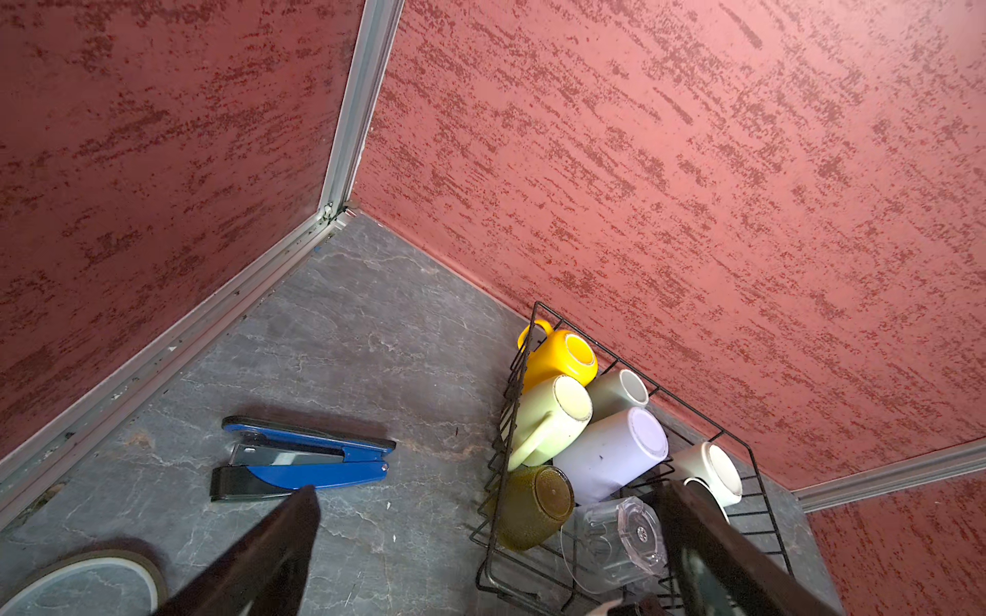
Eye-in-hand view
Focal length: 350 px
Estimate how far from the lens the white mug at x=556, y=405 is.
It's 39.2 cm away.
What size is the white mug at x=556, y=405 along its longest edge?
It measures roughly 10.8 cm.
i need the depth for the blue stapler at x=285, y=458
Depth: 32.1 cm.
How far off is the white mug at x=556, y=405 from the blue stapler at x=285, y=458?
About 27.5 cm apart.
